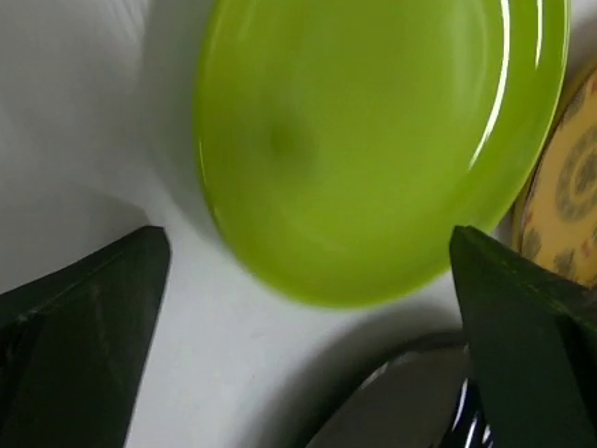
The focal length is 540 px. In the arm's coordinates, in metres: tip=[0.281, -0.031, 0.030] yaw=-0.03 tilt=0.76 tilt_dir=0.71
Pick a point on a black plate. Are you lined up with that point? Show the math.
Black plate: pixel (392, 429)
Spot straight below the gripper: (266, 206)
Offset right in the image ≈ 0.061 m
Offset up in the image ≈ -0.136 m
Image right, in the arm's axes = (cos(yaw), sin(yaw)) = (cos(-0.03), sin(-0.03)) = (1.000, -0.030)
Image up, in the arm's axes = (-sin(yaw), cos(yaw)) = (0.030, 1.000)
Move = offset right × image right + offset up × image up = 0.061 × (1.000, -0.030) + (-0.136) × (0.030, 1.000) = (0.057, -0.138) m
Target = tip + move = (0.281, -0.031) + (0.057, -0.138) = (0.338, -0.169) m
Distance to move = √(0.057² + (-0.138)²) = 0.149 m
Lined up (within 0.02 m)? 0.149 ≥ 0.02, so no
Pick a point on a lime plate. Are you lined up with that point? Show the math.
Lime plate: pixel (386, 60)
Spot straight below the gripper: (266, 206)
Offset right in the image ≈ 0.048 m
Offset up in the image ≈ 0.038 m
Image right, in the arm's axes = (cos(yaw), sin(yaw)) = (cos(-0.03), sin(-0.03)) = (1.000, -0.030)
Image up, in the arm's axes = (-sin(yaw), cos(yaw)) = (0.030, 1.000)
Move = offset right × image right + offset up × image up = 0.048 × (1.000, -0.030) + 0.038 × (0.030, 1.000) = (0.049, 0.037) m
Target = tip + move = (0.281, -0.031) + (0.049, 0.037) = (0.330, 0.006) m
Distance to move = √(0.049² + 0.037²) = 0.061 m
Lined up (within 0.02 m)? 0.061 ≥ 0.02, so no
